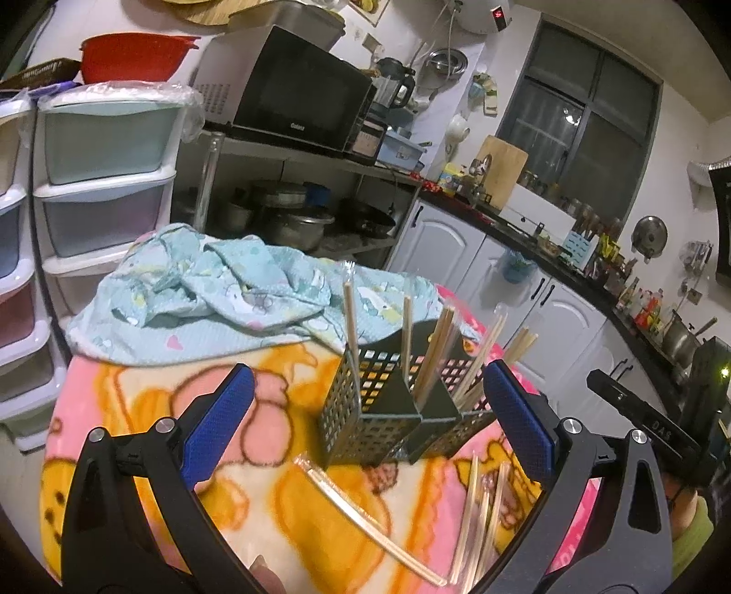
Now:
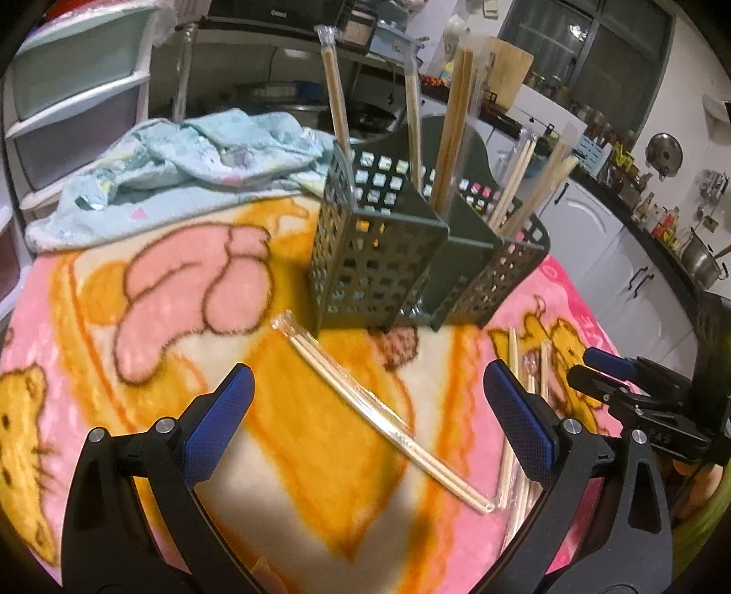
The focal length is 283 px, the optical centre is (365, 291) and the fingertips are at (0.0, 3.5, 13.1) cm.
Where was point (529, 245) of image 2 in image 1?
[483, 411]
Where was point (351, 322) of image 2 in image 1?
[350, 461]
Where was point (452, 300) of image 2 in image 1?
[425, 447]
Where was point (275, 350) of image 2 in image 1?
[296, 479]
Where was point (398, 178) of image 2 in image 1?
[391, 364]
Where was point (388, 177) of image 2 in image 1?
[384, 364]
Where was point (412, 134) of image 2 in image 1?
[404, 336]
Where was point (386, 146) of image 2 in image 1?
[384, 344]
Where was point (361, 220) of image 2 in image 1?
[364, 420]
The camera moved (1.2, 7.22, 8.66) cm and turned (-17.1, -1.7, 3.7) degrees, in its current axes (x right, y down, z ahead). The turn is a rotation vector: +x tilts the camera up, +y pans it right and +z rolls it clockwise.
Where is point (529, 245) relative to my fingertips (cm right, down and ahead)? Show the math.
In image 1: (483, 411)
Lens distortion: too large to triangulate
Estimated depth ≈ 19.0 cm
Right of the camera ≈ 12.7 cm
Down from the camera ≈ -3.6 cm
Offset = (right, down, depth) - fingertips = (12.7, -3.6, 19.0) - (0.0, 3.5, 13.1) = (12.7, -7.1, 5.9) cm
If I closed now, would that point be between the fingertips? no
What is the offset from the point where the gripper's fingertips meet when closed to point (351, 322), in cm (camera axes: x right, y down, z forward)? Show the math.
In image 1: (350, 461)
Lens distortion: too large to triangulate
Estimated depth ≈ 21.3 cm
Right of the camera = (x - centre x) * depth / focal length = (351 - 365) * 21.3 / 283 = -1.1 cm
Down from the camera = (y - centre y) * depth / focal length = (322 - 291) * 21.3 / 283 = 2.3 cm
Offset = (right, down, depth) - fingertips = (-1.1, 2.3, 21.3) - (0.0, 3.5, 13.1) = (-1.1, -1.2, 8.2) cm
If I closed now, would that point be between the fingertips? no
